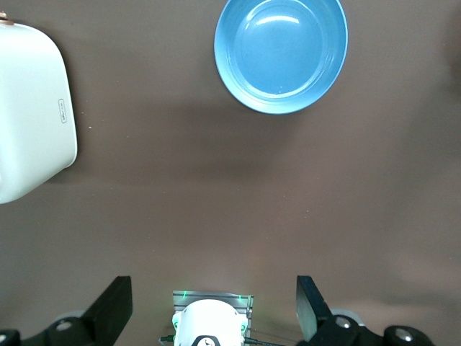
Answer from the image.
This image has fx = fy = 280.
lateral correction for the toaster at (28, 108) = left
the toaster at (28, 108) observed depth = 14.4 inches
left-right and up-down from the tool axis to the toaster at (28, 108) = left 10.2 inches; up 5.3 inches
